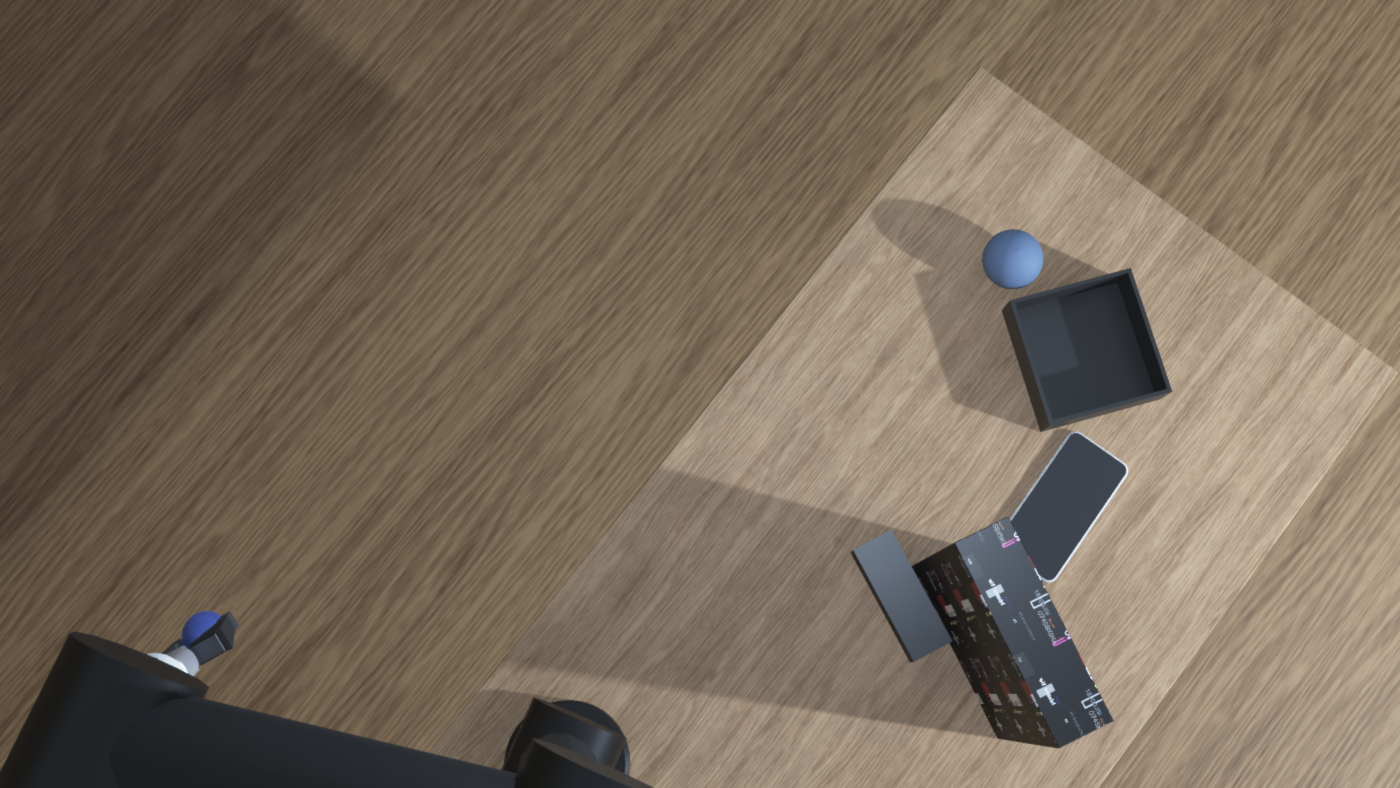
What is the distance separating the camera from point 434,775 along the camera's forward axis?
0.982m

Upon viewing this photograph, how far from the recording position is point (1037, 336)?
1.756 metres

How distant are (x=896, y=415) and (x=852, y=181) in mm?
1099

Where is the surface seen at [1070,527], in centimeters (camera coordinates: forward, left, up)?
(171.1, -40.6, -14.6)

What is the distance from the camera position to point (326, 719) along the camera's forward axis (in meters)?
2.585

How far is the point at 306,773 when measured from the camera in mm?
988

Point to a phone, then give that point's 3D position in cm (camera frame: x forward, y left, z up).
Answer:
(1066, 502), at (171.6, -40.2, -11.9)

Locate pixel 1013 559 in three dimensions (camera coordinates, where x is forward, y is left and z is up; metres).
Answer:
(1.429, -0.287, -0.151)

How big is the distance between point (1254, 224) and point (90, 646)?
2.255m

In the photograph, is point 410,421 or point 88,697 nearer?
point 88,697

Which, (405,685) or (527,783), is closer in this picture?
(527,783)

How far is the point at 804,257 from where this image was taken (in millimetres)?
2737

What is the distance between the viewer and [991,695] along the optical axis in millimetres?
1596

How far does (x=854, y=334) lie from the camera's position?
1.758 metres

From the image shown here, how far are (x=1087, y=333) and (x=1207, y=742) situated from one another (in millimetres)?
1128

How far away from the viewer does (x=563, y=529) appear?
2.646 metres

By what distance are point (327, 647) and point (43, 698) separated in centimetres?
159.8

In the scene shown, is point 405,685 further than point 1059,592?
Yes

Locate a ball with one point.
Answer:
(1012, 259)
